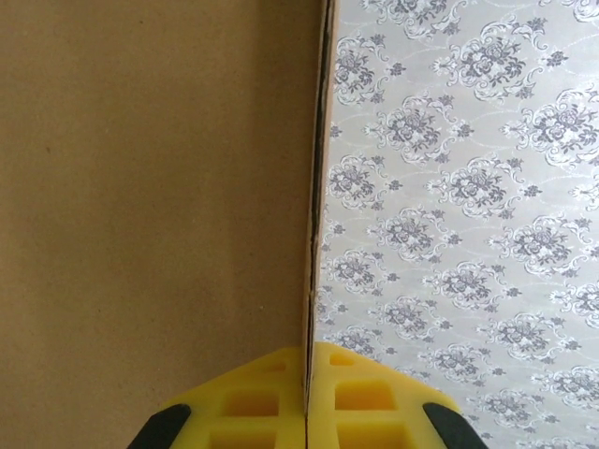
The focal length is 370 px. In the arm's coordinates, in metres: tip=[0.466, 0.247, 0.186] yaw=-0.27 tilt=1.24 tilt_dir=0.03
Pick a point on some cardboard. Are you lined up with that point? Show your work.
Cardboard: at (156, 117)
Where the gripper would land if it went straight down: (12, 311)
Error right in the image ≈ 0.014 m
Error up in the image ≈ 0.066 m
Image right, in the arm's axes = (cos(yaw), sin(yaw)) = (cos(-0.27), sin(-0.27)) = (0.964, -0.267)
Image up, in the arm's axes = (-sin(yaw), cos(yaw)) = (0.267, 0.964)
Move = error right * image right + error up * image up = 0.014 * (0.964, -0.267) + 0.066 * (0.267, 0.964) = (0.031, 0.060) m
Goal = tip + move = (0.466, 0.247) + (0.031, 0.060) = (0.497, 0.307) m
Length of the move = sqrt(0.031^2 + 0.060^2) = 0.068 m
Lined up (within 0.02 m)? 0.068 >= 0.02, so no
